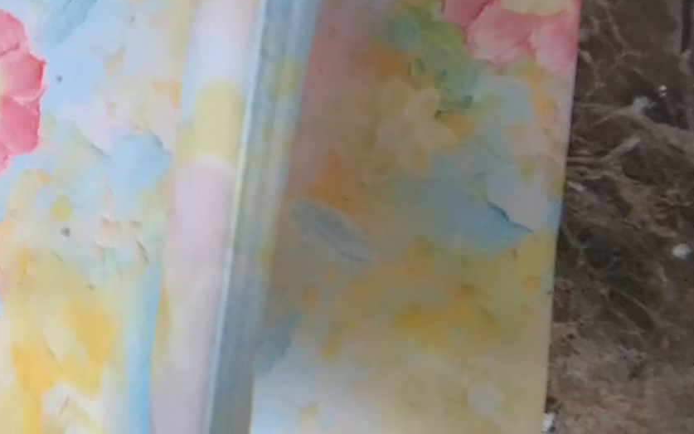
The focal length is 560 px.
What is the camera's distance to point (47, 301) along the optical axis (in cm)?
15.9

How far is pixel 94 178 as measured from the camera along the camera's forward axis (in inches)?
6.09

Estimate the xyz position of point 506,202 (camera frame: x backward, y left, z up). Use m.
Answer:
(-0.178, -0.042, 0.003)

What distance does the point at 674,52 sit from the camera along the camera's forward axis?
18.6cm

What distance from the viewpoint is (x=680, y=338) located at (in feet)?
0.613

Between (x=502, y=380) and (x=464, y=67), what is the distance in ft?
0.282

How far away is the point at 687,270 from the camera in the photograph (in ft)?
0.613

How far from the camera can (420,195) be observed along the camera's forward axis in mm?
174

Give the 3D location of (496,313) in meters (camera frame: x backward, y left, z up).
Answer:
(-0.179, -0.040, -0.027)

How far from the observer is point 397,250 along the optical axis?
6.85 inches

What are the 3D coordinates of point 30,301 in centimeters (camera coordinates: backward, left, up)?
(-15.9, 10.1, -2.5)

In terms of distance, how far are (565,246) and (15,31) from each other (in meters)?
0.176

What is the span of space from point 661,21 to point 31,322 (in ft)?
0.664

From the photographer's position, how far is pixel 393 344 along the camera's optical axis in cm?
17.5

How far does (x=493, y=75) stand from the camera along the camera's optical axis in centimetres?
17.6

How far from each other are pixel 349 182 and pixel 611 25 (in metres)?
0.083

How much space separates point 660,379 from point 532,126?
0.077 m

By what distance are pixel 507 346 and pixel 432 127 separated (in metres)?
0.064
